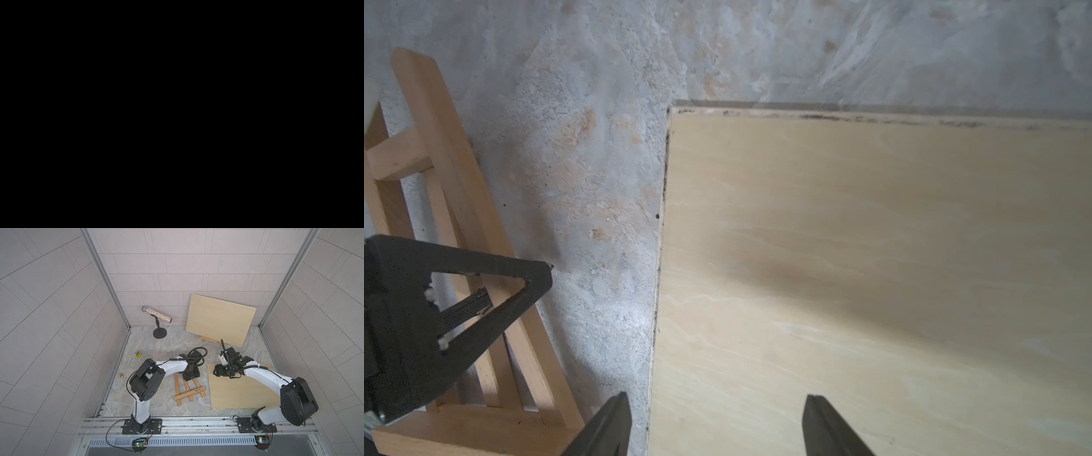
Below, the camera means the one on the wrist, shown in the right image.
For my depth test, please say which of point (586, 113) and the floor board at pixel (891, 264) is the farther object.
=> Point (586, 113)
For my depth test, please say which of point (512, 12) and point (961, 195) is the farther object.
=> Point (512, 12)
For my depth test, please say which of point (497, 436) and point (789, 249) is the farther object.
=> Point (497, 436)
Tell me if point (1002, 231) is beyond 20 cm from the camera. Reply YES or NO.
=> NO
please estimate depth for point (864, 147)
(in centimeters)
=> 13.1 cm
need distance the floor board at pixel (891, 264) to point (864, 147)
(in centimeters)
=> 5.1 cm
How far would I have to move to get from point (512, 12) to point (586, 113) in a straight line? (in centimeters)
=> 8.0 cm
